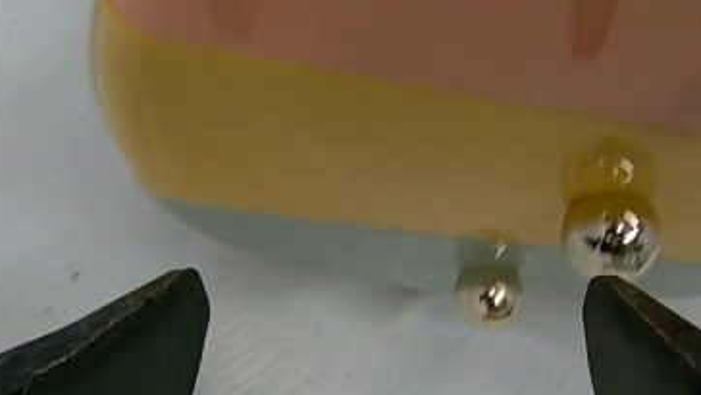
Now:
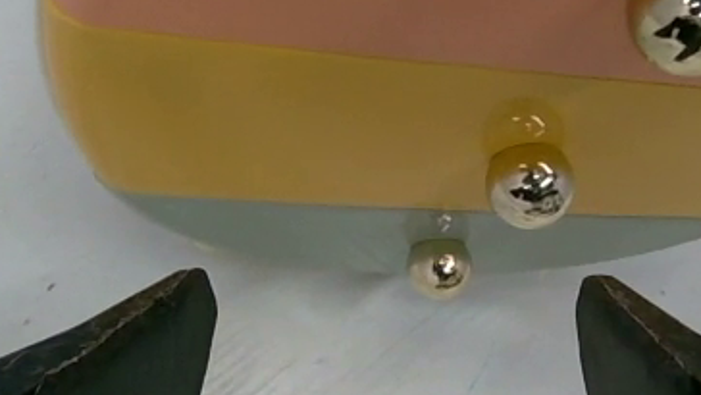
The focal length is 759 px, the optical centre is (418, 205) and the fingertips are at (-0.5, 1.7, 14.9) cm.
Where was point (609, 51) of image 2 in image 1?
out of view
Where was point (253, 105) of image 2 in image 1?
[316, 134]
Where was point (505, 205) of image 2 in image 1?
[580, 253]
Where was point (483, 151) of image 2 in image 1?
[560, 192]
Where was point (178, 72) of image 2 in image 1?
[240, 95]
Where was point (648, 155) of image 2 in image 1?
out of view
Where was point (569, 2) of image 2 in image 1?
out of view
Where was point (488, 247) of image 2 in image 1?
[542, 278]
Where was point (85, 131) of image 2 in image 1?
[130, 142]
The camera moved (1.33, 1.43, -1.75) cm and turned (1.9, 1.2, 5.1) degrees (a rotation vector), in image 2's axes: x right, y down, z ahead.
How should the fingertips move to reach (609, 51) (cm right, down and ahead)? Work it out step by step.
Match in image 1: out of view, so can't triangulate
Depth by eye ≈ 15.7 cm
Right of the camera = (x − centre x) × depth / focal length = (609 − 418) × 15.7 / 759 = 4.0 cm
Down from the camera = (y − centre y) × depth / focal length = (51 − 205) × 15.7 / 759 = -3.2 cm
From the fingertips = (right, down, depth) − fingertips = (4.0, -3.2, 15.7) − (-0.5, 1.7, 14.9) = (4.5, -4.9, 0.8) cm
If I closed now, would that point be between the fingertips? no
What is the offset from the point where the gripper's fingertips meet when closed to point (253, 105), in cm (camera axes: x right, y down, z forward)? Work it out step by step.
Match in image 1: (316, 134)
Lens distortion: small
Without the rotation = (316, 134) rotated by (-1.9, -1.2, -5.1) degrees = (295, 169)
Shift in y = 169 − 105 = 64 px
Pixels from centre = 169 − 205 = -36 px
Depth = (focal length × move down − pixels from centre × move ahead) / shift = (759 × 1.43 − (-36) × (-1.75)) / 64 = (1085.37 − 63) / 64 = 1022.37 / 64 = 16.0 cm
Right of the camera = (x − centre x) × depth / focal length = (253 − 418) × 16.0 / 759 = -3.5 cm
Down from the camera = (y − centre y) × depth / focal length = (105 − 205) × 16.0 / 759 = -2.1 cm
From the fingertips = (right, down, depth) − fingertips = (-3.5, -2.1, 16.0) − (-0.5, 1.7, 14.9) = (-3.0, -3.8, 1.1) cm
If I closed now, would that point be between the fingertips? no
